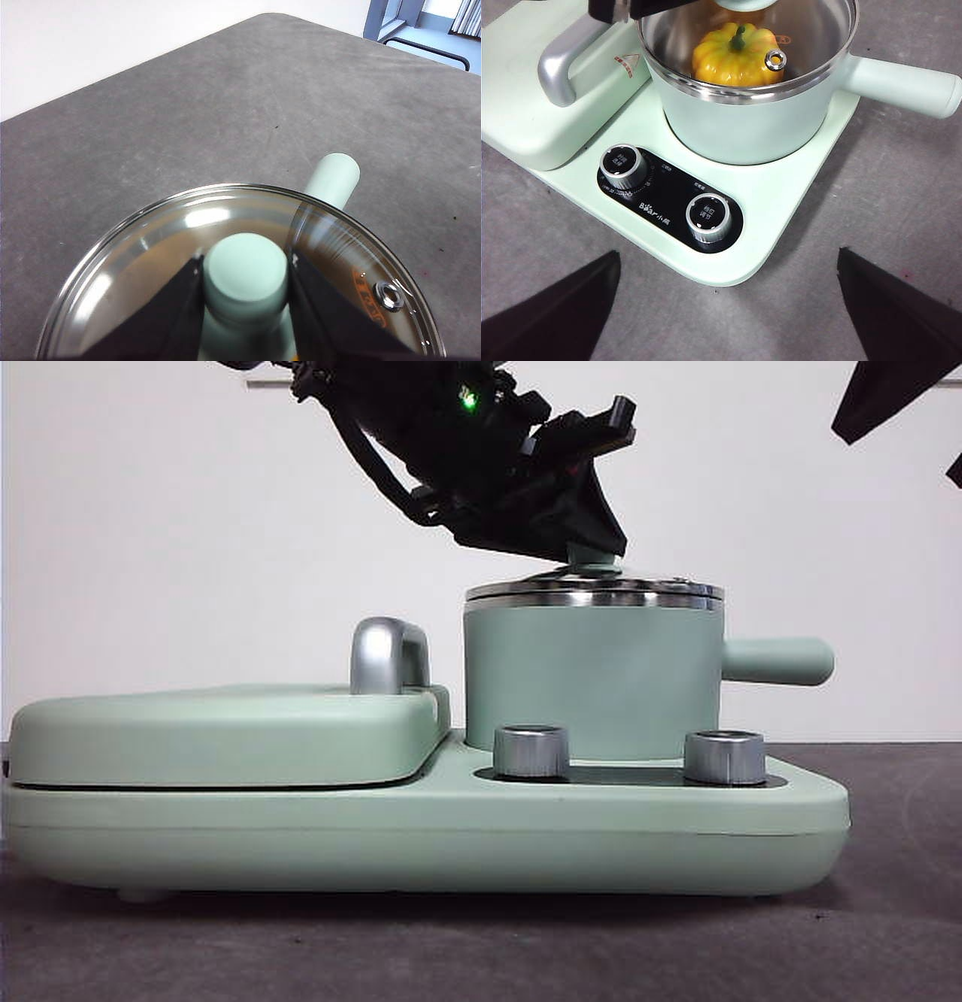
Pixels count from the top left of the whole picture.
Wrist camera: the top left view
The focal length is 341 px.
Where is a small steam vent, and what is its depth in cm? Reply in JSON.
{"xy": [389, 295], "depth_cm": 15.5}
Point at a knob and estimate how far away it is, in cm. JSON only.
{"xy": [246, 272], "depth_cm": 11.0}
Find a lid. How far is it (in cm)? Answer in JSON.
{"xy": [149, 263], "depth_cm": 16.8}
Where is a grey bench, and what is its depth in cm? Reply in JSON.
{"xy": [224, 104], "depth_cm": 51.8}
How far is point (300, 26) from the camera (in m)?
0.75
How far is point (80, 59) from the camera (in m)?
0.52
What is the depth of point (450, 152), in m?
0.46
